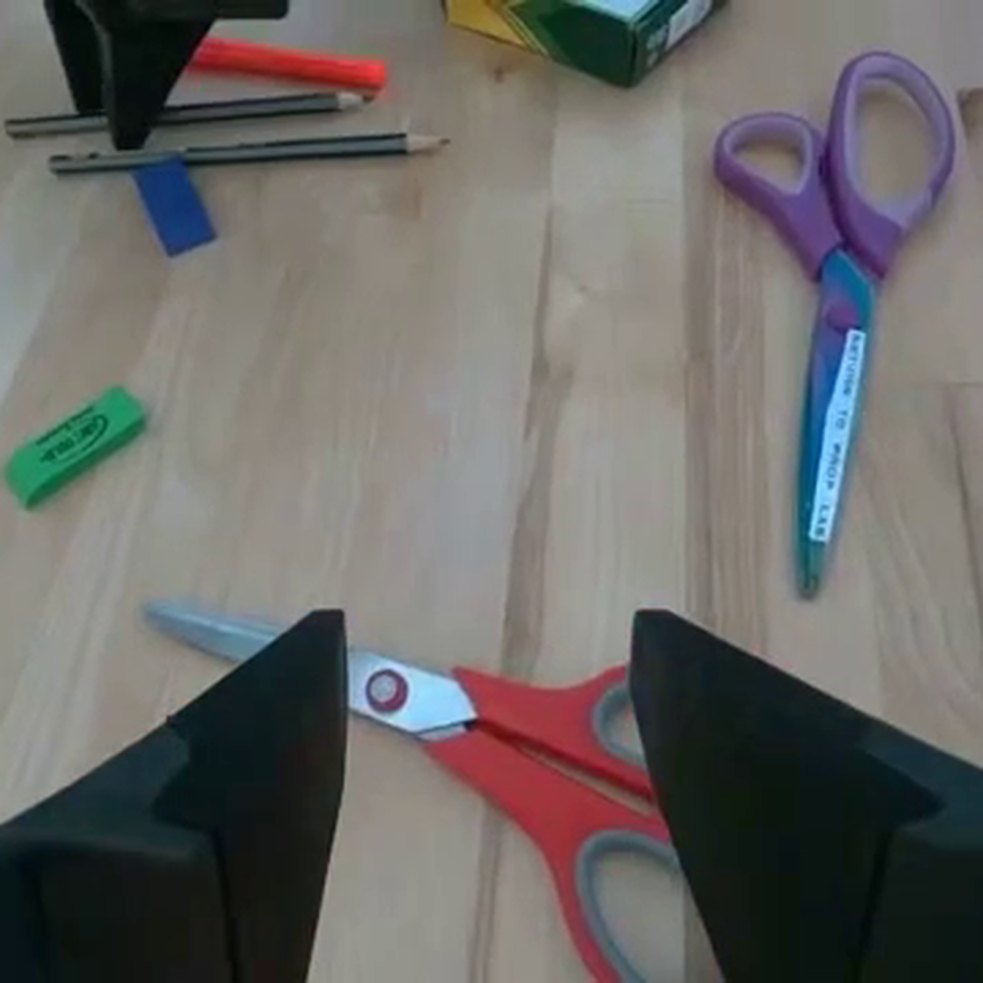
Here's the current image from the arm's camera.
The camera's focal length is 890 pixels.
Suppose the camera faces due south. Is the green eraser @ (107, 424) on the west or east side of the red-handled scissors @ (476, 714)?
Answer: east
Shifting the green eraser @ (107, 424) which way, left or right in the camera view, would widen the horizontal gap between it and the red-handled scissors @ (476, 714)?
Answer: left
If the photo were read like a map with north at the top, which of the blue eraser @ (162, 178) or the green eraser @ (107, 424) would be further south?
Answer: the green eraser
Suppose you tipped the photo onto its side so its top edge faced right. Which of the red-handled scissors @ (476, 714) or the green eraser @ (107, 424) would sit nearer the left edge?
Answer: the red-handled scissors
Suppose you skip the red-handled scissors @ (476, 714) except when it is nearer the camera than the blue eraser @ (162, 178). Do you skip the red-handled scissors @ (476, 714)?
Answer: no
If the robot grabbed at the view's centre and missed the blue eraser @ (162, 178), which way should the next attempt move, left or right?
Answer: left
